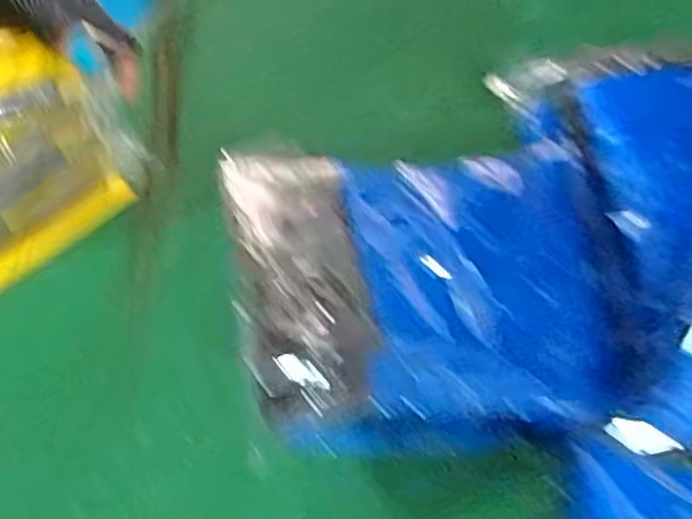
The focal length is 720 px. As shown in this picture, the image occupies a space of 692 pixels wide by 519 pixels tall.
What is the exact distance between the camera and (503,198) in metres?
0.59

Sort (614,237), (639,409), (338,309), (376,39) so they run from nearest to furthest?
1. (338,309)
2. (639,409)
3. (614,237)
4. (376,39)

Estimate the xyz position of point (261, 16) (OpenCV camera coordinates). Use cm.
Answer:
(-9.2, -25.9, 75.3)

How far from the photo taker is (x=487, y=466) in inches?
18.58

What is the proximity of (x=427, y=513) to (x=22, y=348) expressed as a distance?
0.31 meters

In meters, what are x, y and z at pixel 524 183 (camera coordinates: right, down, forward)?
(0.132, -0.059, 0.592)

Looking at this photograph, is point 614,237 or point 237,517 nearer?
point 237,517

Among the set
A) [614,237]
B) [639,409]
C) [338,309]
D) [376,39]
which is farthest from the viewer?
[376,39]

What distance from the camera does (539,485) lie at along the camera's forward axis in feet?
1.51

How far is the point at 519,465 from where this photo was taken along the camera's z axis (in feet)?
1.54

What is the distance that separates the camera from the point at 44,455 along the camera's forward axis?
0.46m

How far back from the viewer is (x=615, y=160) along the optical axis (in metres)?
0.56

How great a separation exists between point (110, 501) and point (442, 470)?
0.697 ft

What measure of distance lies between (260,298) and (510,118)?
11.23 inches

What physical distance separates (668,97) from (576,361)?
8.19 inches

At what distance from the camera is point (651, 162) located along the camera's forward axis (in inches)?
21.62

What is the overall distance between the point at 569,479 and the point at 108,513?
0.28 meters

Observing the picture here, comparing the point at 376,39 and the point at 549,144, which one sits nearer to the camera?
the point at 549,144

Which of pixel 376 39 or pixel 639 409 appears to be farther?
pixel 376 39

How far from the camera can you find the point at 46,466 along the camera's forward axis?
45.2cm

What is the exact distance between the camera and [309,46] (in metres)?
0.74

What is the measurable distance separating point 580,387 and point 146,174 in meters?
0.35

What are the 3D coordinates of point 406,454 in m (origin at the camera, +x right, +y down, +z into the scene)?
(0.034, 0.123, 0.475)
